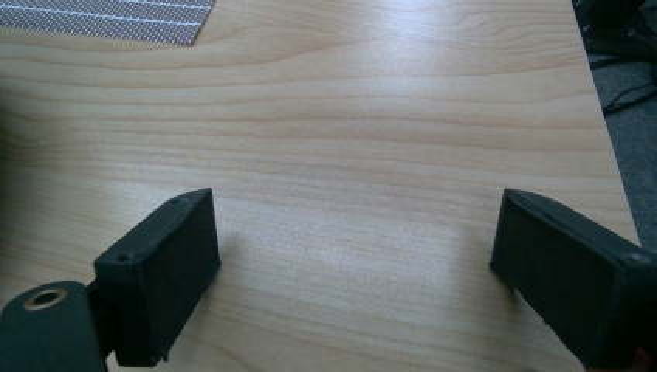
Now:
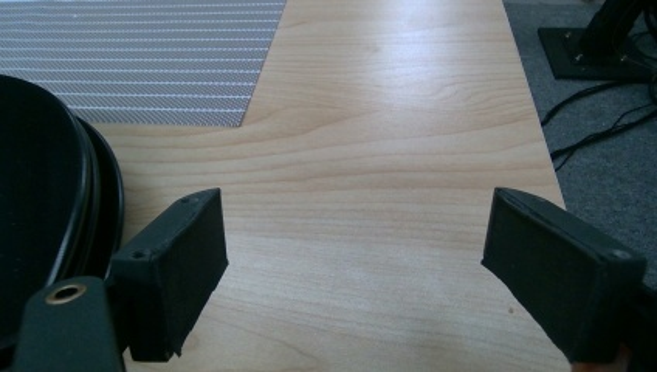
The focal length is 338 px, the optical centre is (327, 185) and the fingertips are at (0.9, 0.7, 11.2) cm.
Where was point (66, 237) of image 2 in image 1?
out of view
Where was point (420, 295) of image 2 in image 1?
[421, 291]
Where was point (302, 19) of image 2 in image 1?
out of view
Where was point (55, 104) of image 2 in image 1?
out of view
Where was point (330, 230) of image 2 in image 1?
[303, 192]
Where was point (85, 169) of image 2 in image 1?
out of view
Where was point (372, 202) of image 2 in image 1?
[364, 157]
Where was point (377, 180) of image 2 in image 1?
[372, 129]
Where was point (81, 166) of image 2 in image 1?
out of view
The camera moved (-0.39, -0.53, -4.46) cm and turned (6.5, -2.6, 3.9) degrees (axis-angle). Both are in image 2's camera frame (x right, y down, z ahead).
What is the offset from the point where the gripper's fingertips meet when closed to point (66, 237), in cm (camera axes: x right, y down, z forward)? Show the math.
In image 1: out of view, so can't triangulate
Depth: about 11.3 cm
Right of the camera = (x - centre x) * depth / focal length = (66 - 327) * 11.3 / 338 = -8.7 cm
Down from the camera = (y - centre y) * depth / focal length = (237 - 185) * 11.3 / 338 = 1.7 cm
From the fingertips = (right, down, depth) - fingertips = (-8.7, 1.7, 11.3) - (0.9, 0.7, 11.2) = (-9.6, 1.0, 0.1) cm
Is that point where the fingertips would close? no
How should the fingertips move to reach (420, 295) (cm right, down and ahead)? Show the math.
In image 1: (421, 291)
Lens distortion: small
Without the rotation = (421, 291) rotated by (-6.5, 2.6, -3.9) degrees = (451, 329)
Disparity in y = 329 - 295 = 34 px
Pixels from centre = 329 - 185 = 144 px
Depth = (focal length * move down - pixels from centre * move ahead) / disparity = (338 * (-0.53) - 144 * (-4.46)) / 34 = (-179.14 - (-642.24)) / 34 = 463.1 / 34 = 13.6 cm
Right of the camera = (x - centre x) * depth / focal length = (420 - 327) * 13.6 / 338 = 3.7 cm
Down from the camera = (y - centre y) * depth / focal length = (295 - 185) * 13.6 / 338 = 4.4 cm
From the fingertips = (right, down, depth) - fingertips = (3.7, 4.4, 13.6) - (0.9, 0.7, 11.2) = (2.8, 3.7, 2.4) cm
Is that point where the fingertips would close? no
